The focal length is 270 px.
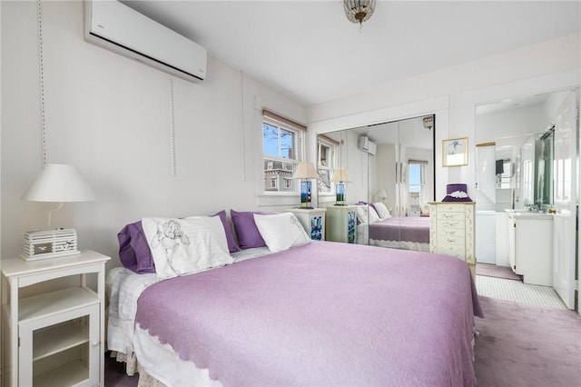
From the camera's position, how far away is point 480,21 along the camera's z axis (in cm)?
236

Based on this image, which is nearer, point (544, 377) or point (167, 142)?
point (544, 377)

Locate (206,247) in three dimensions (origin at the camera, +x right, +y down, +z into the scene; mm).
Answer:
(-610, 393, 1954)

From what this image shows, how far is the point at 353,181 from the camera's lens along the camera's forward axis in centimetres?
397

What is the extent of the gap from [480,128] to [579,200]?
1698mm

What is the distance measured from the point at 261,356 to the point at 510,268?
461cm

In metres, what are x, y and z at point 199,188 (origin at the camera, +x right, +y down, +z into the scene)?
(-0.92, -0.05, 2.71)

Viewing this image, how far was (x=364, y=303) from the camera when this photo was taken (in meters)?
1.20

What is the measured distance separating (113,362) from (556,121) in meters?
4.76

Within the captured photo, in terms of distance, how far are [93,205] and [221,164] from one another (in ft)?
4.15

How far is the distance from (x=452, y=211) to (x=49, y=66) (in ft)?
12.1

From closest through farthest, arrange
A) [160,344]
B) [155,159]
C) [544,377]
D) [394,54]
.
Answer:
[160,344]
[544,377]
[155,159]
[394,54]

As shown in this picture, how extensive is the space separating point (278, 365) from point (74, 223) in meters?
1.81

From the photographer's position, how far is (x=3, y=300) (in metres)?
1.54

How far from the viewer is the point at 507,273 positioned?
3768mm

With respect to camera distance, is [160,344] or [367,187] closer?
[160,344]

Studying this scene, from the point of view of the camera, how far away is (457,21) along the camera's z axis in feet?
7.71

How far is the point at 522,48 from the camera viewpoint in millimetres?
2809

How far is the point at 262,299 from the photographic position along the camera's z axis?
1.27 meters

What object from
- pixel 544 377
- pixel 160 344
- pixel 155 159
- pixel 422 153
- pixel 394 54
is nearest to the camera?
pixel 160 344

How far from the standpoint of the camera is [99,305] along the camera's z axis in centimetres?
150

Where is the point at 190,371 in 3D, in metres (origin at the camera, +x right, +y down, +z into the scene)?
(-0.42, 0.75, 1.13)

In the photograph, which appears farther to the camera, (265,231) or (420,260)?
(265,231)
